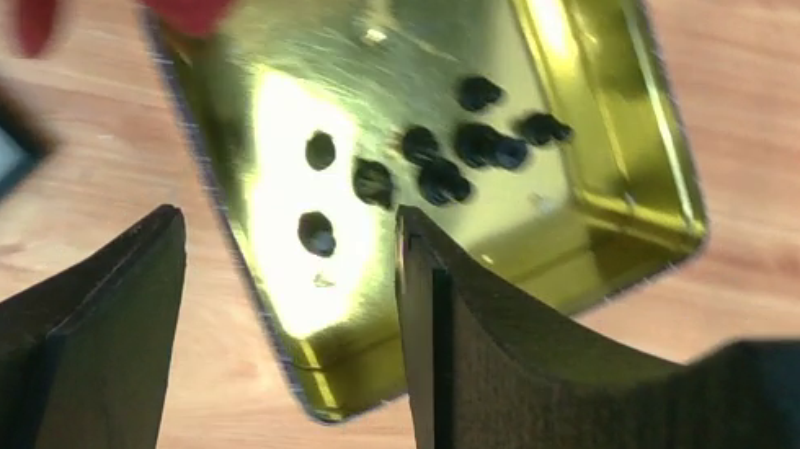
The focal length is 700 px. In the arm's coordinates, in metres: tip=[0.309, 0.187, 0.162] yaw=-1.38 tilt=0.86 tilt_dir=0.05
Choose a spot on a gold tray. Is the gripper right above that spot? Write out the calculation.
Gold tray: at (595, 72)
Where the gripper would land: (246, 173)
Gap right in the image: about 0.152 m
Gap up in the image: about 0.044 m
Image right, in the arm's axes = (cos(yaw), sin(yaw)) = (cos(-1.38), sin(-1.38)) = (0.190, -0.982)
Image up, in the arm's axes = (-sin(yaw), cos(yaw)) = (0.982, 0.190)
Move = gap right * image right + gap up * image up = 0.152 * (0.190, -0.982) + 0.044 * (0.982, 0.190) = (0.072, -0.141) m
Target = tip + move = (0.309, 0.187) + (0.072, -0.141) = (0.381, 0.046) m
Distance to move = sqrt(0.072^2 + (-0.141)^2) = 0.158 m
Lined up (within 0.02 m)? 0.158 >= 0.02, so no
